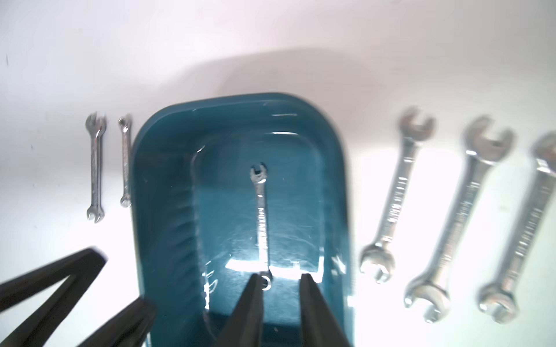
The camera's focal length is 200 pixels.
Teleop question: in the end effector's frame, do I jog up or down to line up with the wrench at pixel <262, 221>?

Down

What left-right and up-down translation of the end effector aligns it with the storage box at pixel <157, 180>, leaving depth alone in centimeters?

10.7 cm left; 0.6 cm up

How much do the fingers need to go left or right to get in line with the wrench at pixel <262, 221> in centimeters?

1.6 cm left

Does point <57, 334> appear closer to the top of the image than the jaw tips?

No

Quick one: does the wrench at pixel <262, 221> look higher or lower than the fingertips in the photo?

Higher

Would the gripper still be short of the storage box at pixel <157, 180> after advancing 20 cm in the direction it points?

No

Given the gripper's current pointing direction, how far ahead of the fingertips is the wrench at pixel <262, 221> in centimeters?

About 9.5 cm

